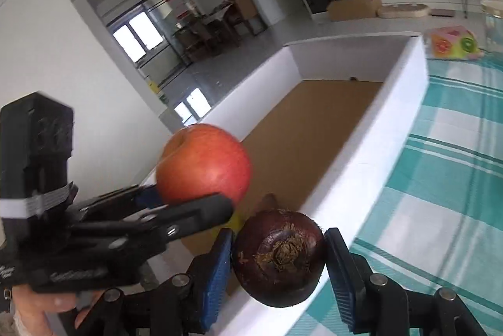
Measured from the camera, the apple @ [204, 160] is 14 cm away.
Measured from the camera, the dark fruit @ [277, 250] is 10 cm away.
Measured across, the dark fruit @ [277, 250] comes to 4 cm.
